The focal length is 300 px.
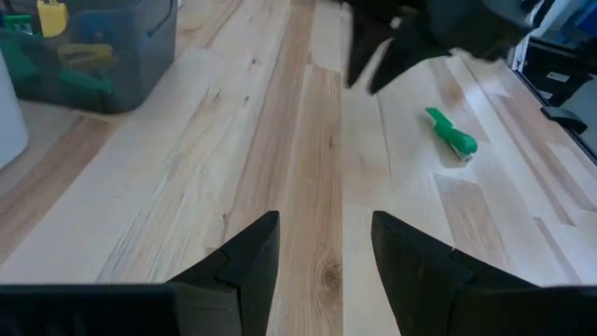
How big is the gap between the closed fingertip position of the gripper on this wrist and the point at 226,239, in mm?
95

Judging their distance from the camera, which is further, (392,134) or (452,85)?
(452,85)

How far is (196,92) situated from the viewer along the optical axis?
276 mm

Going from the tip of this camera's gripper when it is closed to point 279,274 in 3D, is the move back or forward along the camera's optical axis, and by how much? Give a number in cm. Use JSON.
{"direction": "forward", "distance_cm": 6.6}

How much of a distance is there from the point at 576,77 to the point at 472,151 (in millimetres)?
549

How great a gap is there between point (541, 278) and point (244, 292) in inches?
9.88

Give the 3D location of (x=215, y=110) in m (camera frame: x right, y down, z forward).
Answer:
(-0.075, -0.053, 0.264)

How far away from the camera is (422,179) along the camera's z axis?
265mm

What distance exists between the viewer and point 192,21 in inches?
14.63

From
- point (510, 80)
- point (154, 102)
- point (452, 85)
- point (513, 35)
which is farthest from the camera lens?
point (510, 80)

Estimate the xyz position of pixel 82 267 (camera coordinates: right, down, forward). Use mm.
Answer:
(-112, 50, 154)

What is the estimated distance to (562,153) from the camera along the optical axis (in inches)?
14.10

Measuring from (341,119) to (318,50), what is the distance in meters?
0.144

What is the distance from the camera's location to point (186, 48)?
0.324 m

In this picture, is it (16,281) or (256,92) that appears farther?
(256,92)

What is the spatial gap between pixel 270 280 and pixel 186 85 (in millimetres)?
245

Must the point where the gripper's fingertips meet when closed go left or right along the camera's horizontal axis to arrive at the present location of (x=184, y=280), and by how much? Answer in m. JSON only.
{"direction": "left", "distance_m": 0.033}

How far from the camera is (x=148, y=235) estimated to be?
0.173 meters

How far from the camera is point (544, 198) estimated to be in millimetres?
288

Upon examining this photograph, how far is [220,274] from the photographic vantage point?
6.1 cm

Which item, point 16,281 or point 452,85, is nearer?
point 16,281

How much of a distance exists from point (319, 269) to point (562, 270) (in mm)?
194

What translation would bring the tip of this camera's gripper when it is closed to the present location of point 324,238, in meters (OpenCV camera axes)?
(0.006, 0.026, 0.090)

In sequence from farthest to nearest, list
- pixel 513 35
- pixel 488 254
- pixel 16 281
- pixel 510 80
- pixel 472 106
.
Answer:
pixel 510 80 > pixel 472 106 > pixel 488 254 > pixel 513 35 > pixel 16 281

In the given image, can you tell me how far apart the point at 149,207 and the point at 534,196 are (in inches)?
13.12

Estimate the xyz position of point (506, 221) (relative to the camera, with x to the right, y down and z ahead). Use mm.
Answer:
(173, 43, 252)

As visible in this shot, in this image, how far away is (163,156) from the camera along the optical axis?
216mm
